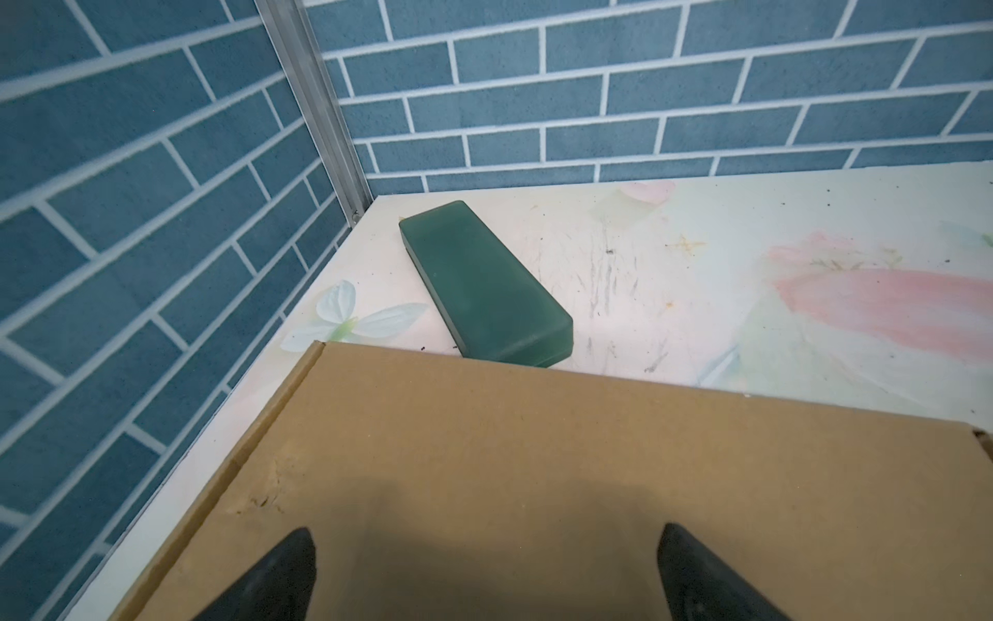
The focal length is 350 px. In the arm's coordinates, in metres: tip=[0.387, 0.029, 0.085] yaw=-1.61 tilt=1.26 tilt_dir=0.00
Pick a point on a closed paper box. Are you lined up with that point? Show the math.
Closed paper box: at (537, 457)
Spot straight below the gripper: (488, 568)
Offset right in the picture: about 0.020 m
Offset up in the picture: about 0.034 m
Picture right, in the arm's axes = (cos(yaw), sin(yaw)) = (cos(-1.61), sin(-1.61)) = (-0.039, -0.999)
Picture up, in the arm's axes = (-sin(yaw), cos(yaw)) = (0.999, -0.039)
Move = offset right * picture right + offset up * picture up = 0.020 * (-0.039, -0.999) + 0.034 * (0.999, -0.039) = (0.033, -0.021) m
Goal = tip + move = (0.387, 0.029) + (0.033, -0.021) = (0.420, 0.008) m
Distance to move = sqrt(0.033^2 + (-0.021)^2) = 0.039 m
Lined up (within 0.02 m)? 0.039 >= 0.02, so no
